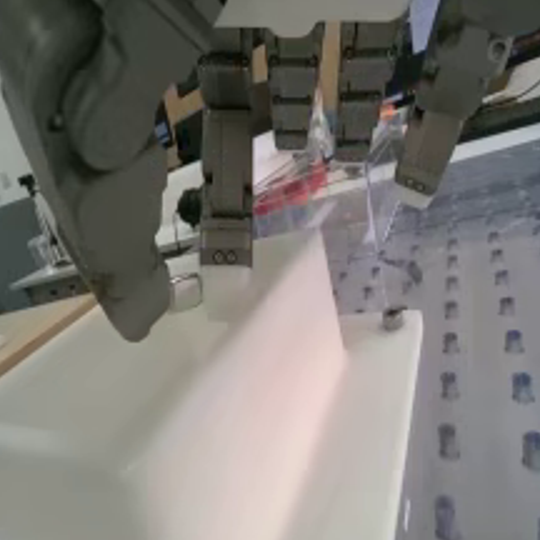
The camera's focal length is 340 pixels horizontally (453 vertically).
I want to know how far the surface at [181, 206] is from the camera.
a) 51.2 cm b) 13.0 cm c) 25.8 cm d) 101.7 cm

d)

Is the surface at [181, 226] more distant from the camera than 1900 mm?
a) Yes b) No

b)

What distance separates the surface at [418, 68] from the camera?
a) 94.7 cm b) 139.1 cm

a)

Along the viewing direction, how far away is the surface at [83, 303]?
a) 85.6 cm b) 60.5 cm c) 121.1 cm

b)

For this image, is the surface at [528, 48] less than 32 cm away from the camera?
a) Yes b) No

b)

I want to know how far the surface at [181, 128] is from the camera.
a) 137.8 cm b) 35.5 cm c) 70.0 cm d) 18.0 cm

a)

